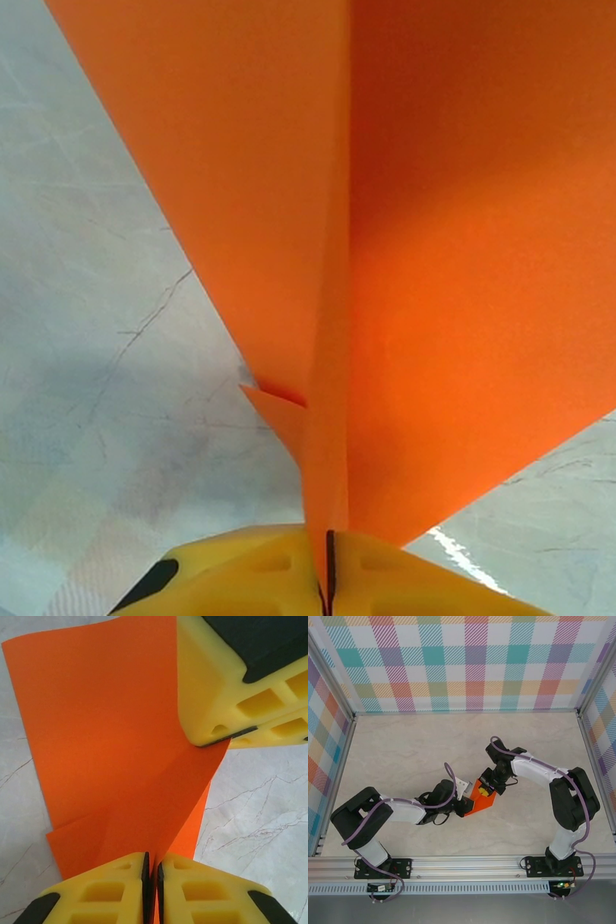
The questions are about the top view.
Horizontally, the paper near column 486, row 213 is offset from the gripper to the right.
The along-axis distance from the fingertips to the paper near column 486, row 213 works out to 1.2 inches.
